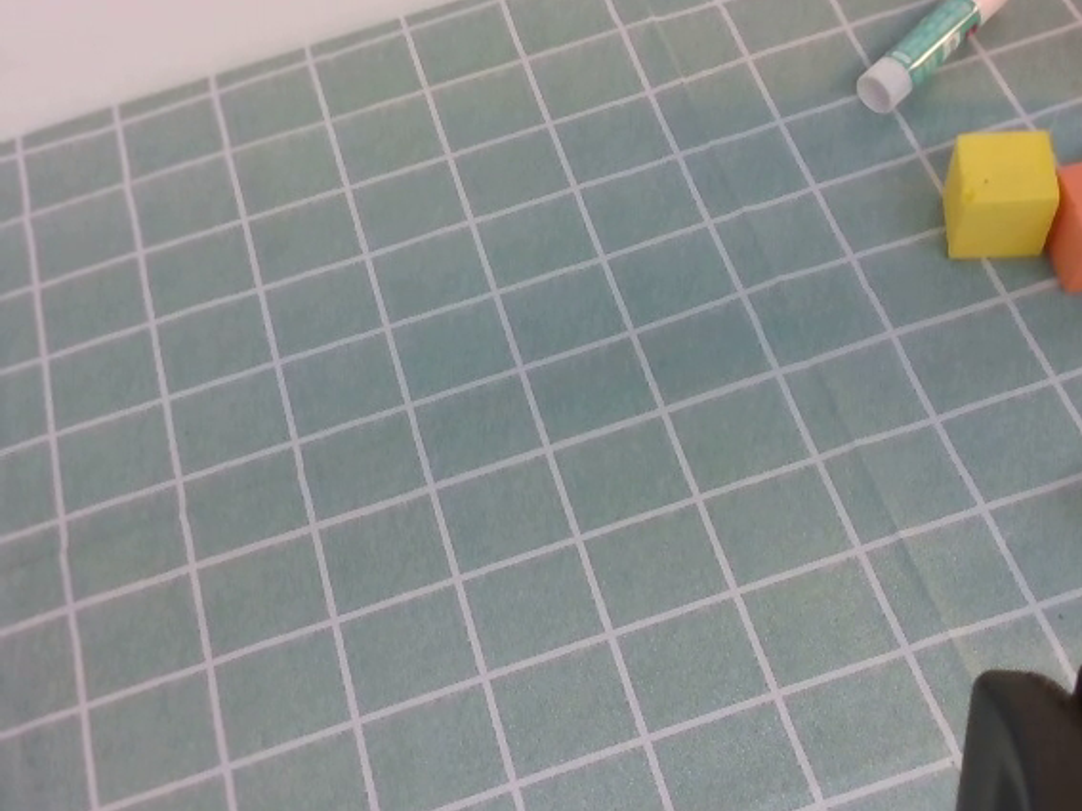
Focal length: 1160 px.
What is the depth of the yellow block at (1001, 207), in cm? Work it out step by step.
Actual size ≈ 4.9 cm
Endpoints: (998, 132), (1003, 256)
Apparent size = √((1003 − 998)² + (256 − 132)²) = 124 px
Distance from the camera = focal length × actual size / apparent size = 1160 × 4.9 / 124 = 45.8 cm
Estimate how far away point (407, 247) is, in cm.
53.0
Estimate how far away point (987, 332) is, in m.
0.47
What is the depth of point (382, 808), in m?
0.41
